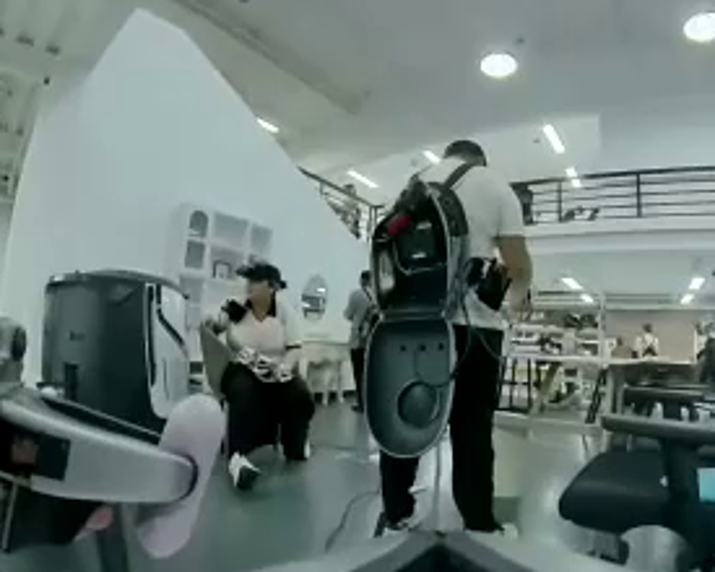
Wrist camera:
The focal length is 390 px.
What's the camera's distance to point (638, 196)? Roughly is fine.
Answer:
about 4.4 metres
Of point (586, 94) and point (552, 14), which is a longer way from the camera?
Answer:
point (586, 94)
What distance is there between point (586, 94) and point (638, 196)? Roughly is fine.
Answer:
about 1.7 metres
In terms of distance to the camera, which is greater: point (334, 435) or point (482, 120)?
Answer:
point (482, 120)
